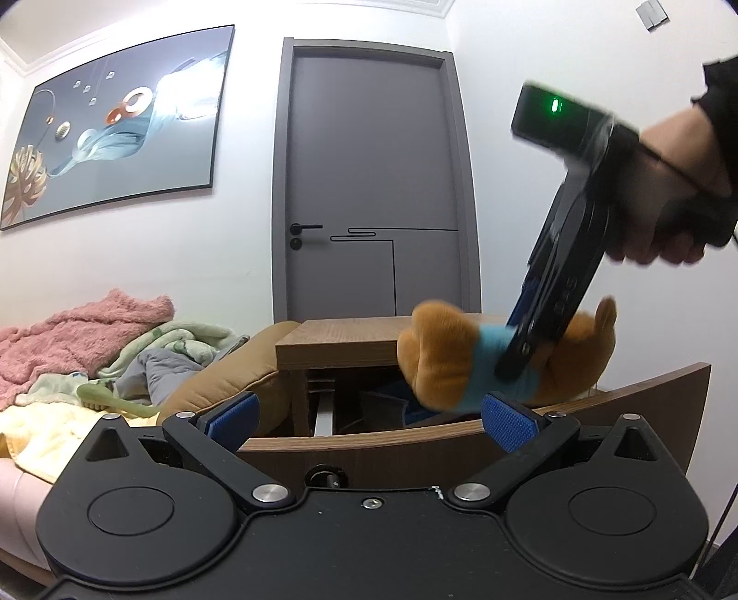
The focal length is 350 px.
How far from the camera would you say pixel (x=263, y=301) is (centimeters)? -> It's roughly 136.0 centimeters from the lens.
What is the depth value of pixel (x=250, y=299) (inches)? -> The camera is 53.1 inches from pixel (x=250, y=299).
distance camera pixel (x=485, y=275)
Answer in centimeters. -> I'd estimate 148.4 centimeters.
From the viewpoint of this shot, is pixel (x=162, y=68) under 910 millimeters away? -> no
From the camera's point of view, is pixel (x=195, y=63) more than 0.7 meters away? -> yes
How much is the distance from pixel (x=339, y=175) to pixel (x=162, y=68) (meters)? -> It's about 1.133 meters.
